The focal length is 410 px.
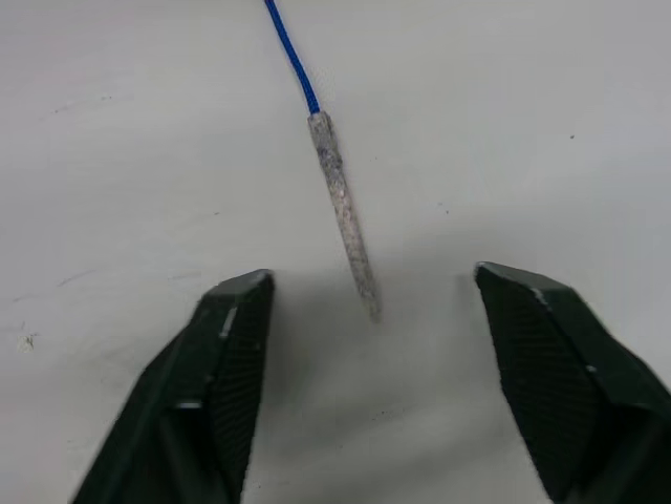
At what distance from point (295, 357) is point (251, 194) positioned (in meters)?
0.043

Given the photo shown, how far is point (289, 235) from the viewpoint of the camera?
0.107 m

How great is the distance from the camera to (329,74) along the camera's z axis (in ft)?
0.372

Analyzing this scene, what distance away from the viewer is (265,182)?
4.30 inches

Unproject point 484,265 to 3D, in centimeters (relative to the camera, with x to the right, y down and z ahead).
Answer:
(3.9, 0.4, 10.7)

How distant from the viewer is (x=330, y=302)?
0.346 feet

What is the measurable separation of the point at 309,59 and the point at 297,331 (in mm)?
74

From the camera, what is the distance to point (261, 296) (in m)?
0.095

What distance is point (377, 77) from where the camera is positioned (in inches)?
4.57

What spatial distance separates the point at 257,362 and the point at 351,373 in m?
0.026

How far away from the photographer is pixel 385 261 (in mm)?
108

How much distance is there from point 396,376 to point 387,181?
51mm

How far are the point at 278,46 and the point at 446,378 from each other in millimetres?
102

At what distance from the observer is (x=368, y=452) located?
0.100m

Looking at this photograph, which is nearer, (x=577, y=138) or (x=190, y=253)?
(x=190, y=253)

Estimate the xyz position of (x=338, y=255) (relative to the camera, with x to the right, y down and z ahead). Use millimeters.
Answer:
(1, 2, 108)

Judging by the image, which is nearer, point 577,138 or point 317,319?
point 317,319

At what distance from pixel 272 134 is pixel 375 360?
66mm

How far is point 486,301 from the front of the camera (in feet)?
0.334

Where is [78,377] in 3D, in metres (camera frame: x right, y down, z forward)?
(-0.062, 0.031, 0.098)
